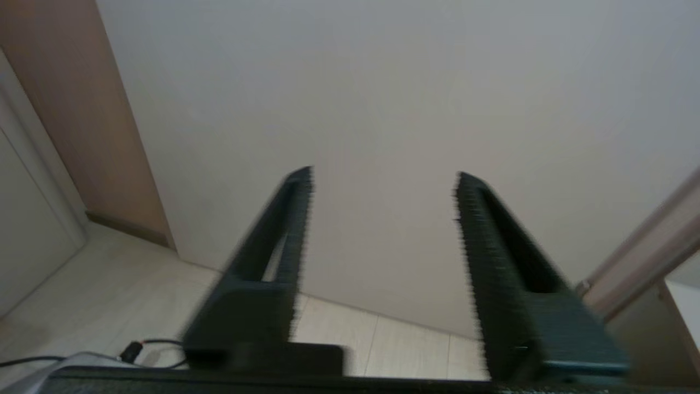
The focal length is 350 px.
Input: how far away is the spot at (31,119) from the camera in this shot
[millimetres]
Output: Maybe 796 mm.
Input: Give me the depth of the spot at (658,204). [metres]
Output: Around 0.551 m.
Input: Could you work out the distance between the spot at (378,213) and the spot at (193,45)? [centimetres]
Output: I'd say 42.9 cm.
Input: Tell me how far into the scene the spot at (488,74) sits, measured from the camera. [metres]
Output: About 0.478 m.
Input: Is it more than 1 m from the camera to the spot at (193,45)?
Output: No.
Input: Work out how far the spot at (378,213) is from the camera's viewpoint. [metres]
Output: About 0.690 m.
